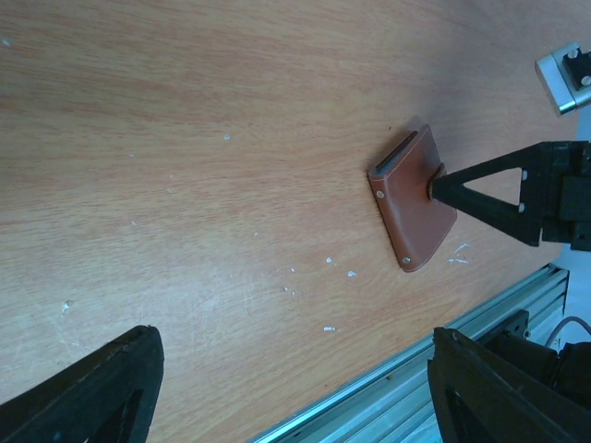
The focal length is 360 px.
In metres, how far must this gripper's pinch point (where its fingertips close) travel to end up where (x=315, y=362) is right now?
0.193

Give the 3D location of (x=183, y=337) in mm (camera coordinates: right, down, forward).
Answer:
(-61, 66, 201)

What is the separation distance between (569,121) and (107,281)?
666 millimetres

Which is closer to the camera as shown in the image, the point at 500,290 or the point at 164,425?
the point at 164,425

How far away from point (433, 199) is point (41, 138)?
282mm

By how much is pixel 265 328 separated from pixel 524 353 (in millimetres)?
375

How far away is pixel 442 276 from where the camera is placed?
37.6 cm

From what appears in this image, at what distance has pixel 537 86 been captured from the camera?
45.7 centimetres

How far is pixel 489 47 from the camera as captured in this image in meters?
0.367

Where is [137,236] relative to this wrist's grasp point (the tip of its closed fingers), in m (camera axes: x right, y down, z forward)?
(-0.077, -0.025, 0.083)

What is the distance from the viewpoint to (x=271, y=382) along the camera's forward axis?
9.75 inches

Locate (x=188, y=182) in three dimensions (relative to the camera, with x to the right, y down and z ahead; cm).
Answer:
(-5.5, -1.9, 19.1)

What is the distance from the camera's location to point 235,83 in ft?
0.651

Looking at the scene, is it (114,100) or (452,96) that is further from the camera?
(452,96)

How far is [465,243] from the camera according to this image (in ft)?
1.305

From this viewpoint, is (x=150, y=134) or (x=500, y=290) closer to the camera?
(x=150, y=134)

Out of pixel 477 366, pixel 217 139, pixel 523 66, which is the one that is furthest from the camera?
pixel 523 66

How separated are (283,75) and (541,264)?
560mm

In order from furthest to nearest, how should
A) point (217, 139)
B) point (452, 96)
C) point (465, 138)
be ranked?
point (465, 138), point (452, 96), point (217, 139)

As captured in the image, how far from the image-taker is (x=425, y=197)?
0.305m

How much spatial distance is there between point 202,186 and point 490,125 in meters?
0.341

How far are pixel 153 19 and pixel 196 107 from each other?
4.3 cm

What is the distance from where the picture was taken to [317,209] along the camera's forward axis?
25.0 centimetres

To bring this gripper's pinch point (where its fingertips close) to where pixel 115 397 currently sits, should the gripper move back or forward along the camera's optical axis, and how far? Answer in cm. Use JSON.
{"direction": "back", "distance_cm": 2.1}

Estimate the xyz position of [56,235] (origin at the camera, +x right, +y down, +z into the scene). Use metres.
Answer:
(-0.103, 0.007, 0.157)

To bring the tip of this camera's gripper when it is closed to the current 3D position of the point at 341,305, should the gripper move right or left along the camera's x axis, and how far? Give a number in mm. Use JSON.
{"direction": "right", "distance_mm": 37}

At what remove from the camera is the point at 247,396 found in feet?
0.776
